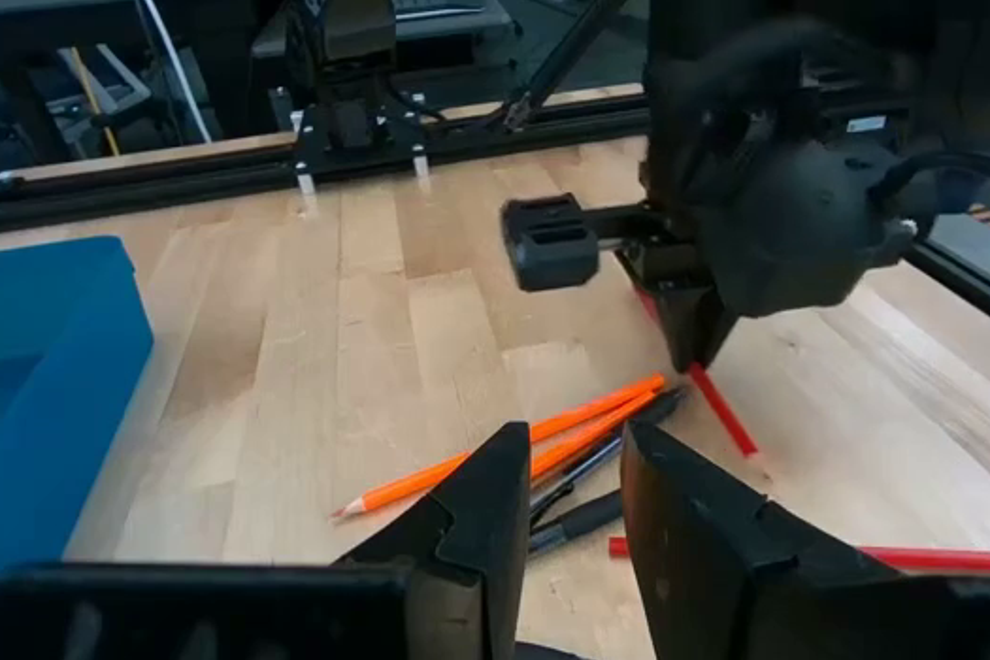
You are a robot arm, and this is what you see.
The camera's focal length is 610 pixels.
1. Sorting the red pencil at (979, 559) and the orange pencil at (649, 385) by pixel row counted from the top, largest first, which ends up first in the list: the orange pencil at (649, 385) or the red pencil at (979, 559)?
The red pencil.
2. With a horizontal ruler's zero at the left edge of the photo, which has the smaller reading, the red pencil at (979, 559) or the orange pencil at (649, 385)?
The orange pencil.
3. If the right side of the image is trimmed away right up to the gripper, is the red pencil at (979, 559) removed?
Yes.
